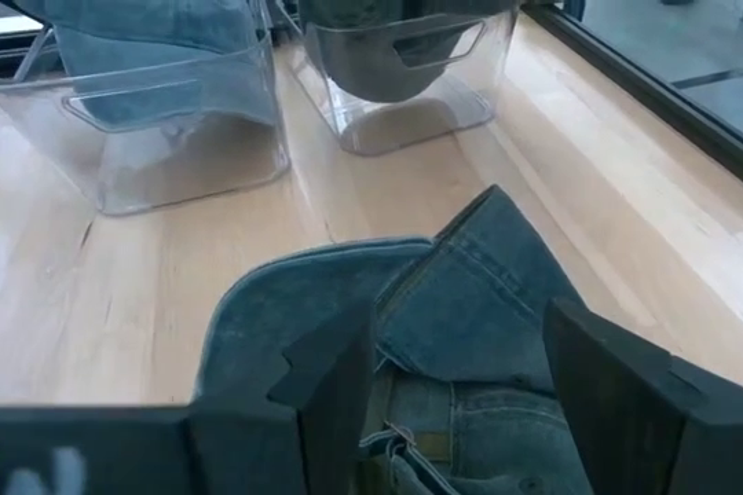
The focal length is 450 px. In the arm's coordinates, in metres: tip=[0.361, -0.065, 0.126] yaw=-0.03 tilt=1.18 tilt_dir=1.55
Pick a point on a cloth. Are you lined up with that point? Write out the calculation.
Cloth: at (190, 68)
Going straight down, the gripper lands: below the picture
Gap right in the picture ≈ -0.148 m
Gap up in the picture ≈ 0.198 m
Picture right, in the arm's axes = (cos(yaw), sin(yaw)) = (cos(-0.03), sin(-0.03)) = (1.000, -0.030)
Picture up, in the arm's axes = (-sin(yaw), cos(yaw)) = (0.030, 1.000)
Move = gap right · picture right + gap up · picture up = -0.148 · (1.000, -0.030) + 0.198 · (0.030, 1.000) = (-0.142, 0.202) m
New position = tip + move = (0.361, -0.065) + (-0.142, 0.202) = (0.219, 0.137) m
Length of the move = √((-0.142)² + 0.202²) = 0.247 m
Lined up (within 0.02 m)? 0.247 ≥ 0.02, so no
